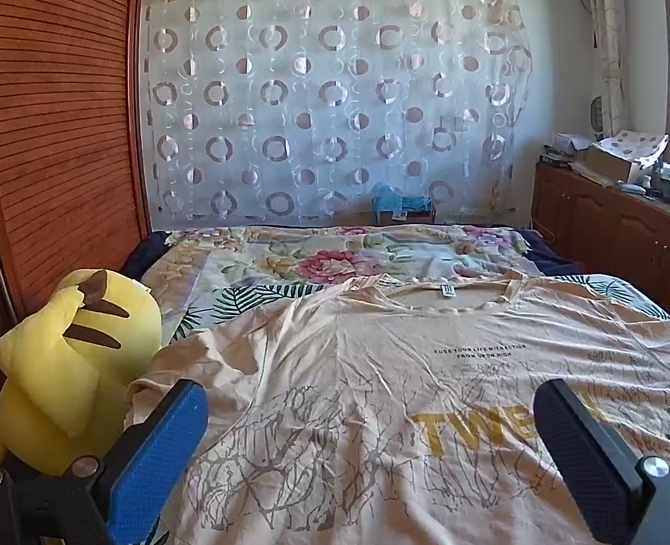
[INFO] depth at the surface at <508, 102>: 1.9 m
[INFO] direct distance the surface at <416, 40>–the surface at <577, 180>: 1.1 m
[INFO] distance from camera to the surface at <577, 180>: 1.7 m
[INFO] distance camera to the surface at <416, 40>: 1.8 m
